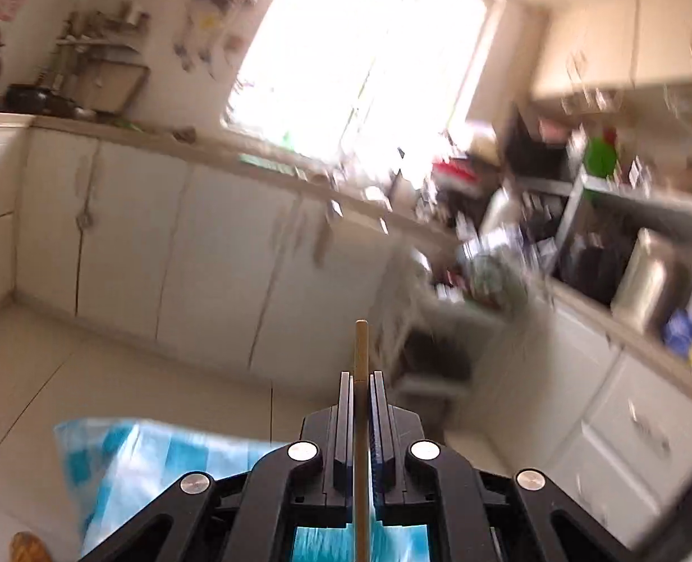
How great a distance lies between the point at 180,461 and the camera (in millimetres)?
370

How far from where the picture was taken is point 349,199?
42.88 inches

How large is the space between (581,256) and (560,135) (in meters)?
0.693

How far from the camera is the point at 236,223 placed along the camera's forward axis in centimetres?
106.5

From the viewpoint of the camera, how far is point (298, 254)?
3.703ft

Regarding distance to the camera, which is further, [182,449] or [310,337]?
[310,337]

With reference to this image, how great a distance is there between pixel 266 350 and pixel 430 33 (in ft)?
5.874

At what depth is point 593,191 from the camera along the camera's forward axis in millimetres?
1029

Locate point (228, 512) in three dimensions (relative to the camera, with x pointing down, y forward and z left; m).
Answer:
(0.053, 0.063, 0.027)

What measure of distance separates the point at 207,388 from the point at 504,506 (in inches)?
49.03

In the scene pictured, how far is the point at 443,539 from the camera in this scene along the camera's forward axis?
50 mm

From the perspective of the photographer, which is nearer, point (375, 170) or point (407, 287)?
point (407, 287)

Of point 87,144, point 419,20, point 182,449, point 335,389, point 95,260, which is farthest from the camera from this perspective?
point 419,20

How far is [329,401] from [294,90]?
56.53 inches

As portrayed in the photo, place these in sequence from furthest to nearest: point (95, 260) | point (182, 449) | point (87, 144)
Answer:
1. point (95, 260)
2. point (87, 144)
3. point (182, 449)

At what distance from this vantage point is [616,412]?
578 mm

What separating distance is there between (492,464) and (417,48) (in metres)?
1.908

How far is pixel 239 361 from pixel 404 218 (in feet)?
2.599

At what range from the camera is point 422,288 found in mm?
955

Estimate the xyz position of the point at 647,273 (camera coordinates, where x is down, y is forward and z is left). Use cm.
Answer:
(-3.6, 74.0, -89.7)

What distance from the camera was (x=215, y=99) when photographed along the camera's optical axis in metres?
1.382

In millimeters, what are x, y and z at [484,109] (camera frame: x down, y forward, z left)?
(-934, 1594, -738)

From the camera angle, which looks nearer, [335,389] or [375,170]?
[335,389]
